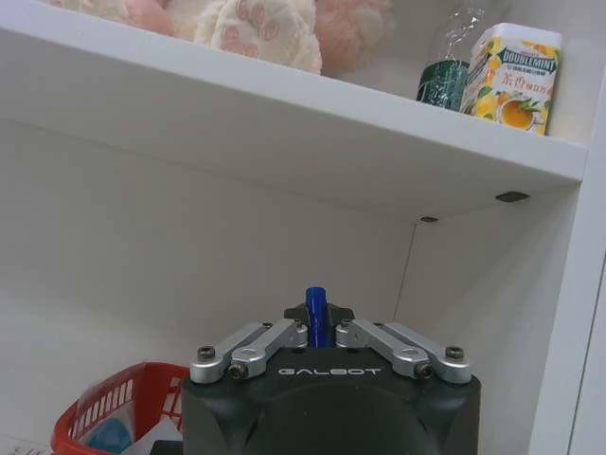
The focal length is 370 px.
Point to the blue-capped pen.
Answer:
(314, 316)

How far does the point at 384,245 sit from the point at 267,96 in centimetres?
27.3

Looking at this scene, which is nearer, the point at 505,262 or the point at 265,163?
the point at 505,262

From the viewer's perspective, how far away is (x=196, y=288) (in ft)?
1.321

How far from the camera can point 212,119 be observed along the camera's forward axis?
0.230 m

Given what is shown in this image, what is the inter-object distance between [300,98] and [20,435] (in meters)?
0.454

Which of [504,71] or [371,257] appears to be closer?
[504,71]

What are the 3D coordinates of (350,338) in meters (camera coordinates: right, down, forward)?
(0.024, 0.051, 0.176)

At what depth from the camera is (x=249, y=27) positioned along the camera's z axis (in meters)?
0.195

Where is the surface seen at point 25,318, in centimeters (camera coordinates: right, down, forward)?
(-29.6, 9.5, 39.5)

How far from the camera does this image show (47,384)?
15.39 inches

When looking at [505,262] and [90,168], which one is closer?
[505,262]

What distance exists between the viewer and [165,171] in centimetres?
40.9

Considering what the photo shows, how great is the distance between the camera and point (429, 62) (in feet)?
0.974

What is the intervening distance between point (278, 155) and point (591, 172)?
0.186 metres

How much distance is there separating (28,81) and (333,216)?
0.289 meters

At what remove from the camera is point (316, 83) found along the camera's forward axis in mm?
178

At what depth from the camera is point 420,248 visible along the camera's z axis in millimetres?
382
